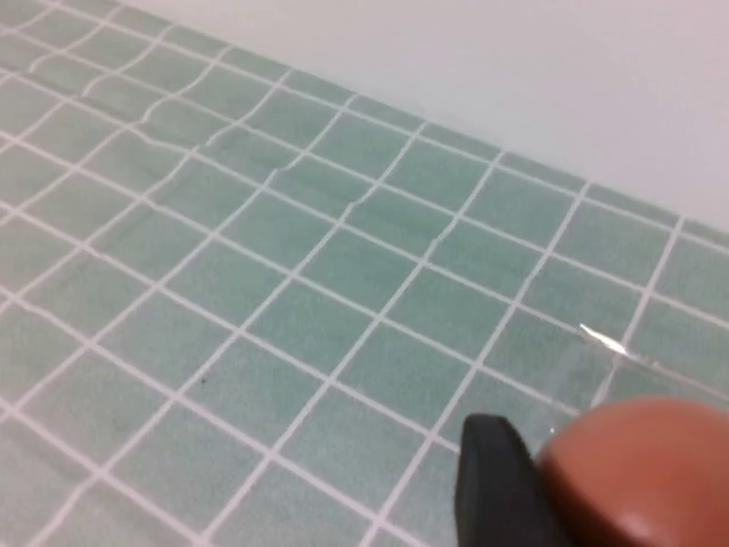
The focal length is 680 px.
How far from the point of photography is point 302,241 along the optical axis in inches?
13.07

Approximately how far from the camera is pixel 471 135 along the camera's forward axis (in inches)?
15.35

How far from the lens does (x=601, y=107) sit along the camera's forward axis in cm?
33.7

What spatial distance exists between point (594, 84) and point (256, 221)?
175 mm

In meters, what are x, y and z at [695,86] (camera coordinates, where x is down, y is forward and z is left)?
(-0.085, 0.301, -0.148)

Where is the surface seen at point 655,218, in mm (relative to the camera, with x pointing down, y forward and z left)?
(-32, 348, -151)

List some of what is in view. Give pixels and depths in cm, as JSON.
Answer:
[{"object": "egg", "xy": [644, 472], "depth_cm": 11.7}]

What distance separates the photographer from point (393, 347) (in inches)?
11.52

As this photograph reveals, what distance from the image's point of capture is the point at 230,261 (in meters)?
0.322

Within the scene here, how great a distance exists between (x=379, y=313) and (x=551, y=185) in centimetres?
12.7

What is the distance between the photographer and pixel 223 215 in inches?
13.45

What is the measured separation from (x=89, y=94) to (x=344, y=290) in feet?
0.661

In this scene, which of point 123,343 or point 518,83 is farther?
point 518,83

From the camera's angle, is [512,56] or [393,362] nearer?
[393,362]

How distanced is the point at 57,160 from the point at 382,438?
22.9cm

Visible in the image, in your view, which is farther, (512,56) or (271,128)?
(271,128)

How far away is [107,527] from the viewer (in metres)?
0.238

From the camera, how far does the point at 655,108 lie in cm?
32.0
